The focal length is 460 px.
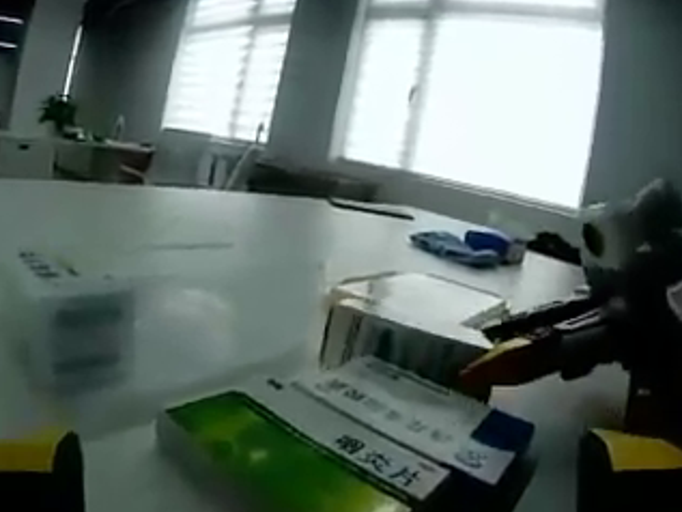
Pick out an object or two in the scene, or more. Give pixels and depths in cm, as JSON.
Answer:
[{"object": "green box", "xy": [304, 489], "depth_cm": 16.5}]

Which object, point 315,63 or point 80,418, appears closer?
point 80,418

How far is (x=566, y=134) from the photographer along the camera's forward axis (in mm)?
2217

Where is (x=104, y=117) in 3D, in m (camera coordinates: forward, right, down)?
(5.041, -3.006, -1.719)

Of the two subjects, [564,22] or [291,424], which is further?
[564,22]

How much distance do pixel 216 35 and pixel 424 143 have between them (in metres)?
2.572

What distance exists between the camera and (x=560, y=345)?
0.262 m

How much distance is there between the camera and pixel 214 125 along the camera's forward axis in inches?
157.40

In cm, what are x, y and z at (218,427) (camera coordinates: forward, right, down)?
(19.5, -5.6, 7.9)

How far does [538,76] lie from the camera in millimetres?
2283

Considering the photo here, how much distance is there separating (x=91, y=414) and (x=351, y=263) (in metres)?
0.544

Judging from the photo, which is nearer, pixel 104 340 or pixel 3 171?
pixel 104 340

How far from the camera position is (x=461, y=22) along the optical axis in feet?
8.380

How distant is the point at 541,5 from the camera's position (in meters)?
2.217

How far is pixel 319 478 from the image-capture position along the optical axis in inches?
6.85

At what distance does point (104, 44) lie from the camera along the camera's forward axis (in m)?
5.121

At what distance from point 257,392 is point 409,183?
2692mm

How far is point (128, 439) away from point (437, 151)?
2715 mm
